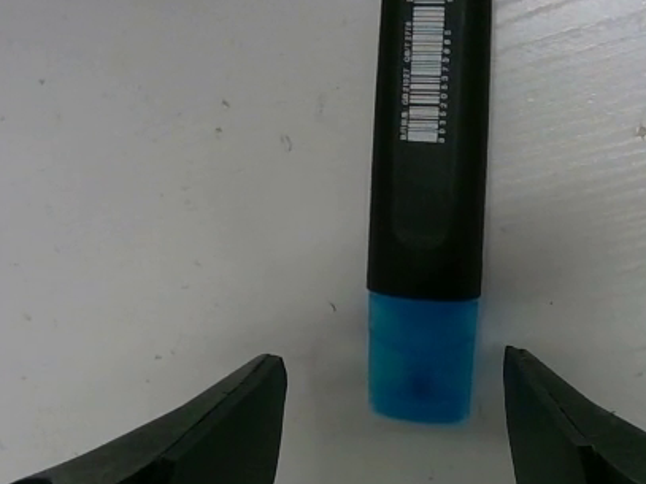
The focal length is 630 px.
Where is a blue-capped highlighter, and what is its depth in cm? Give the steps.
Position in the image: (432, 111)
Opposite edges: (371, 188), (484, 193)
Size in pixels = √((484 − 371)² + (193 − 188)²) = 113 px
Physical size ≈ 2.6 cm
Depth = focal length × physical size / size in pixels = 630 × 2.6 / 113 = 14.5 cm
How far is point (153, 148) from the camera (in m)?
0.167
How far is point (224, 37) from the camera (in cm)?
15.5
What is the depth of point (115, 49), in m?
0.162
